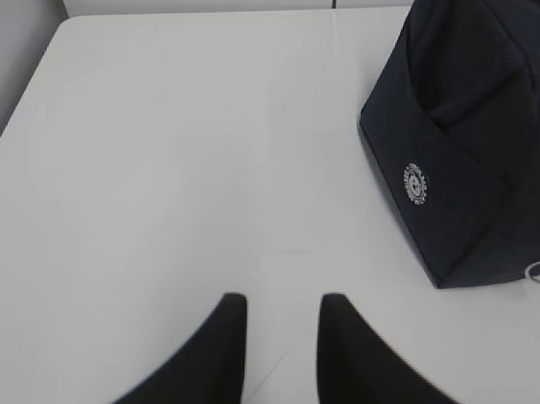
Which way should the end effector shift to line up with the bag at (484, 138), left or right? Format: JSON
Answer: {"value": "right"}
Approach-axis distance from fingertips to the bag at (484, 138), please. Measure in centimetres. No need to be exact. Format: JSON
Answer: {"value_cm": 20}
